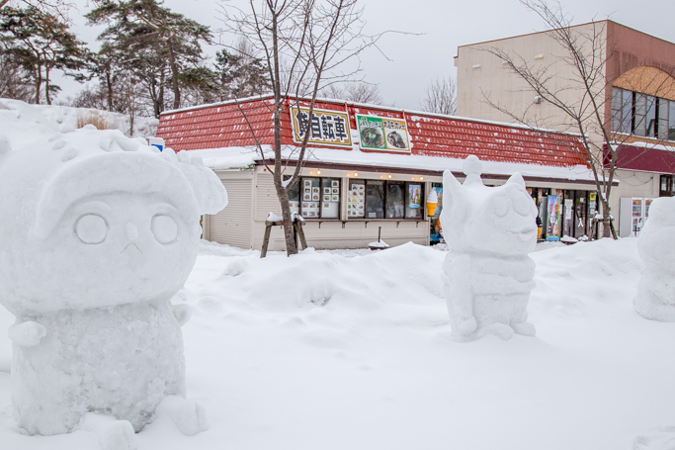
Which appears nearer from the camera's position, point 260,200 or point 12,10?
point 12,10

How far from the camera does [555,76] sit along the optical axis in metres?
23.0

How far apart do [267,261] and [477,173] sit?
309 centimetres

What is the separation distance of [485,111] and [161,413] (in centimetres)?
2409

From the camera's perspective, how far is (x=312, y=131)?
45.1 feet

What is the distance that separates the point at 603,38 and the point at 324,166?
14009mm

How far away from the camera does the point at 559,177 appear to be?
61.6ft

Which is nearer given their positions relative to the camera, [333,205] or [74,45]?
[333,205]

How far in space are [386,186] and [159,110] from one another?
18.4 metres

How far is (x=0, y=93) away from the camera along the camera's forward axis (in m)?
33.2

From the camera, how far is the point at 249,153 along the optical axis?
43.3 feet

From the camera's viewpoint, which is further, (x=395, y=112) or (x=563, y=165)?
(x=563, y=165)

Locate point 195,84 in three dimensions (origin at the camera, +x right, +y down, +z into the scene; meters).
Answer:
(-6.96, -6.85, 26.56)

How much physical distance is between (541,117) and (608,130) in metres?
3.28

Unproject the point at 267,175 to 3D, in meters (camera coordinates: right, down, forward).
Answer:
(-1.69, -1.19, 13.24)

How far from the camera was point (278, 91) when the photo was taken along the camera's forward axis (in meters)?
9.21

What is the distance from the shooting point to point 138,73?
1088 inches

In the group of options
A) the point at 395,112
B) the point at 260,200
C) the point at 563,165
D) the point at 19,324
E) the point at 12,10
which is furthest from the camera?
the point at 563,165

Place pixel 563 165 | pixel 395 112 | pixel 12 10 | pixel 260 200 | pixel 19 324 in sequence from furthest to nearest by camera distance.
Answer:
1. pixel 563 165
2. pixel 395 112
3. pixel 260 200
4. pixel 12 10
5. pixel 19 324

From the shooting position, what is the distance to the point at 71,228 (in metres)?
2.75

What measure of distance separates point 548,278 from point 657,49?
19649mm

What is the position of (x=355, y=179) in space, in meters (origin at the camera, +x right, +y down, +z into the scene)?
(0.45, -1.22, 14.85)

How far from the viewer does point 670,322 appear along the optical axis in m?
6.94
